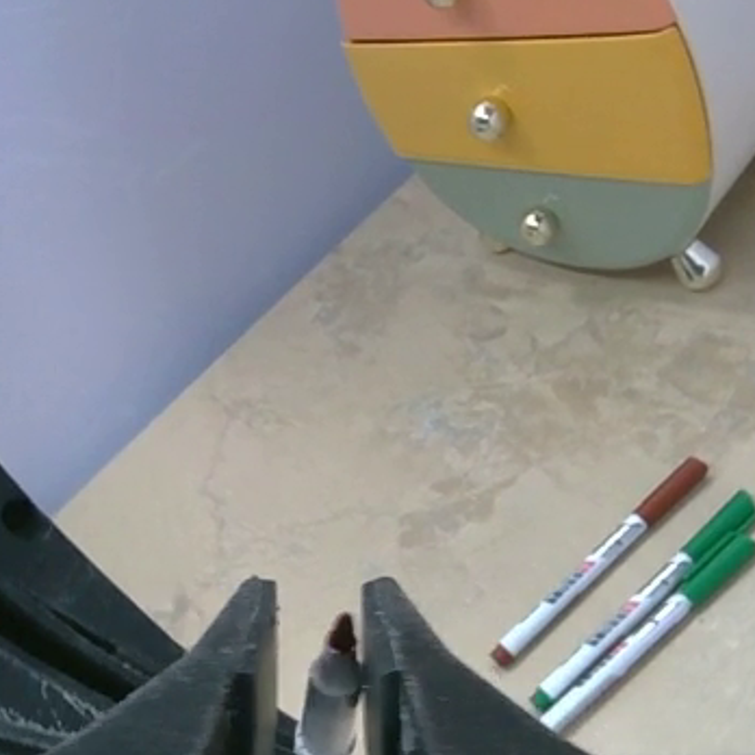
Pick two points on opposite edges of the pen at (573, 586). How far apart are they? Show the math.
Actual size ≈ 14.0 cm
Endpoints: (497, 662), (700, 463)
Size in pixels = sqrt((700 - 497)^2 + (662 - 463)^2) = 284 px
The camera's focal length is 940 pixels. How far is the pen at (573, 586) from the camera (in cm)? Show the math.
Distance from the camera = focal length * actual size / size in pixels = 940 * 14.0 / 284 = 46.3 cm
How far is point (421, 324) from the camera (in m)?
0.64
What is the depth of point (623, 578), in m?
0.45
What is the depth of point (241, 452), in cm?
65.7
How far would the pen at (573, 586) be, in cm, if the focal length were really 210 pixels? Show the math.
Distance from the camera = focal length * actual size / size in pixels = 210 * 14.0 / 284 = 10.4 cm
